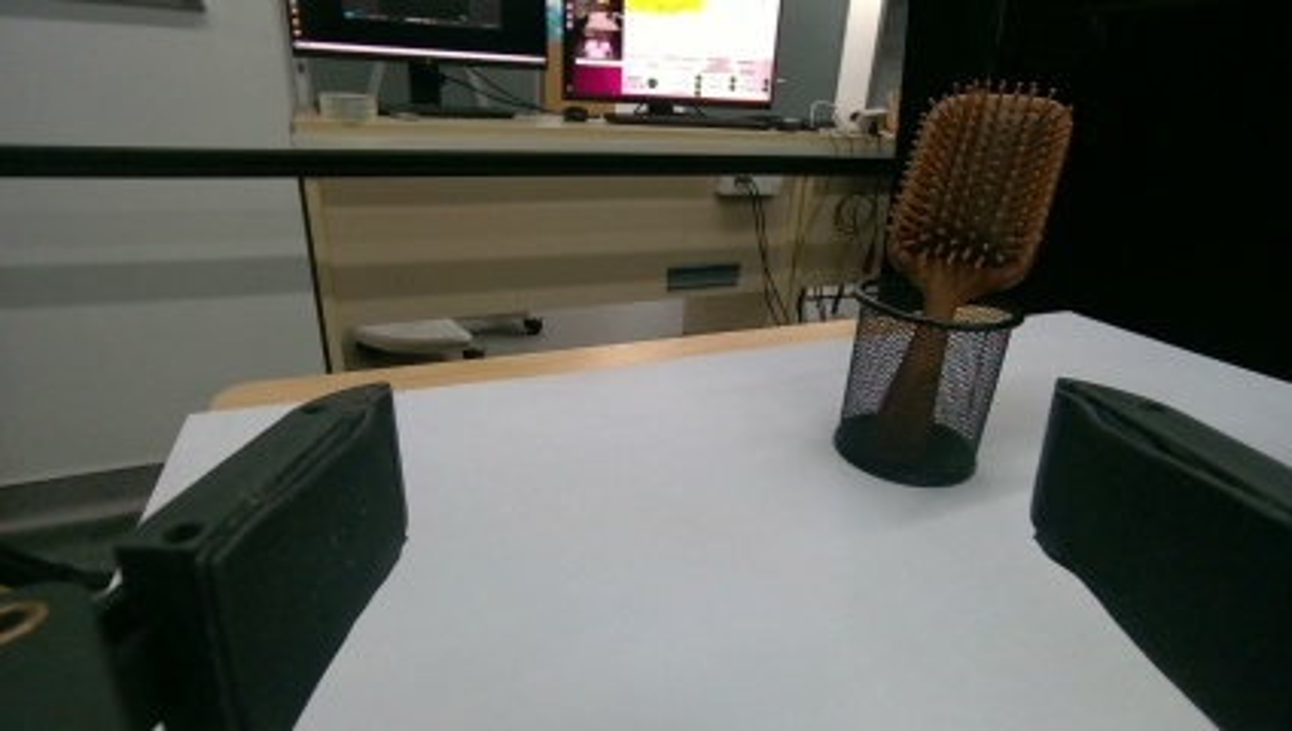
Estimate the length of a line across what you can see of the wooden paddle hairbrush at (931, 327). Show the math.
Actual size ~ 22.3 cm
Edges: (887, 459), (1010, 92)
Size in pixels = sqrt((1010 - 887)**2 + (459 - 92)**2) = 387 px
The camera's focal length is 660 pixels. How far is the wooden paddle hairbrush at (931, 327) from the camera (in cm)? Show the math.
Depth = focal length * actual size / size in pixels = 660 * 22.3 / 387 = 38.0 cm
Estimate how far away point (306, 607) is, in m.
0.066
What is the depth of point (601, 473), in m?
0.365
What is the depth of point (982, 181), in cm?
37.4
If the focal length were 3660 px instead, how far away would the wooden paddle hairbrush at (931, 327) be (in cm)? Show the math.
Depth = focal length * actual size / size in pixels = 3660 * 22.3 / 387 = 210.9 cm
